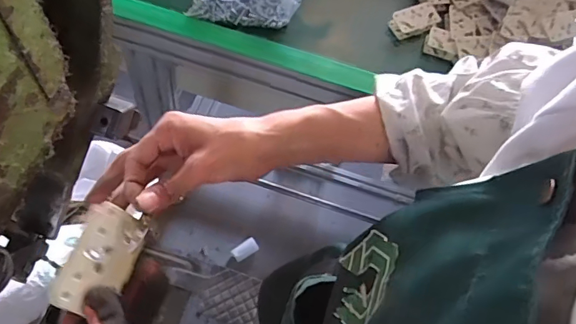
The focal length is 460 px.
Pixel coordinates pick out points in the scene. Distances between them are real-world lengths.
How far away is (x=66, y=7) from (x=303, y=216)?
3.876 feet

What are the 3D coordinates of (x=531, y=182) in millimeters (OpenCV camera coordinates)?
(118, 10, 240)

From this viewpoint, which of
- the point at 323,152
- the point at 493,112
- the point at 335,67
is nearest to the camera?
the point at 493,112

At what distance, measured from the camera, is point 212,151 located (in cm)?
34.6

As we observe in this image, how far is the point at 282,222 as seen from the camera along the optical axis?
137.5cm

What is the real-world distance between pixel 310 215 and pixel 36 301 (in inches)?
39.74

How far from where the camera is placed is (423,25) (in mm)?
790

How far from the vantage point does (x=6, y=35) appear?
0.506 ft

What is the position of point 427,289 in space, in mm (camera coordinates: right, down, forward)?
(77, 72, 268)

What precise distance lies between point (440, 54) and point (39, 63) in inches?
27.94

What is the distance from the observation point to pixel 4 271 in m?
0.211

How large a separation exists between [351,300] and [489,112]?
0.573ft

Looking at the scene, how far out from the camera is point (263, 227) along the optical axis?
1.377 metres

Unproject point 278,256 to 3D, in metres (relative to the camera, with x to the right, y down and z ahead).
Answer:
(-0.033, 0.286, 1.405)

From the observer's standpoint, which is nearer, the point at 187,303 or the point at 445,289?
the point at 445,289

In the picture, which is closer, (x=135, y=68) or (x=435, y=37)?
(x=435, y=37)

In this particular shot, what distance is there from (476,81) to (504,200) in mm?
155

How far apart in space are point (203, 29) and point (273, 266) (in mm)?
862

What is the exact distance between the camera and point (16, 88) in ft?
0.557

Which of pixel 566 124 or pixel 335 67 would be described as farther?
pixel 335 67

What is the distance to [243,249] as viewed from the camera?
137.7 cm

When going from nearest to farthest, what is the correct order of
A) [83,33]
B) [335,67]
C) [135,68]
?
1. [83,33]
2. [335,67]
3. [135,68]

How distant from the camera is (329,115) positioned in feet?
1.263
